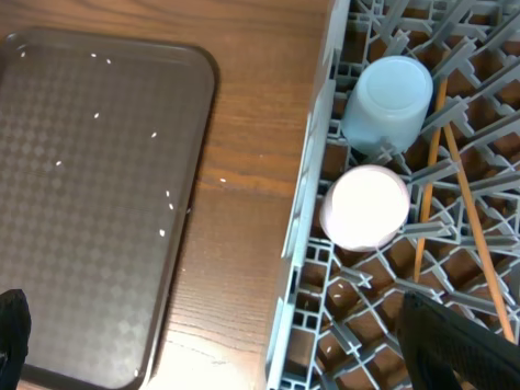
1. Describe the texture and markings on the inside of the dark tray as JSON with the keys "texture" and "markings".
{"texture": "fine checkered grid", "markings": "small scattered white specks"}
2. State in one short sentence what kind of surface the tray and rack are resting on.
They are resting on a brown wooden surface.
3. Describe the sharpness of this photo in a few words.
Slightly soft and grainy
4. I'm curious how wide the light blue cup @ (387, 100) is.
It's about 0.061 m across.
